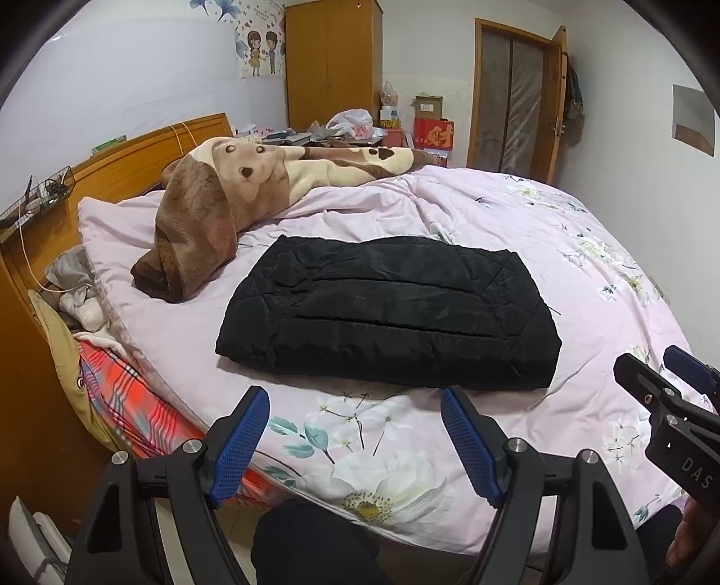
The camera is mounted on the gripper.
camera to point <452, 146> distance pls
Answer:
2261 millimetres.
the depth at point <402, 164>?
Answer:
1058 millimetres.
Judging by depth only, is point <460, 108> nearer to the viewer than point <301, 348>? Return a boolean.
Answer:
False
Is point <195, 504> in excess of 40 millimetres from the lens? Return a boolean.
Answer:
True
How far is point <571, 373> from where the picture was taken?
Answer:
356 millimetres.
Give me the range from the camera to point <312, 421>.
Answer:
311 millimetres.
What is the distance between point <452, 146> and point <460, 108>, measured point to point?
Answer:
452 millimetres.
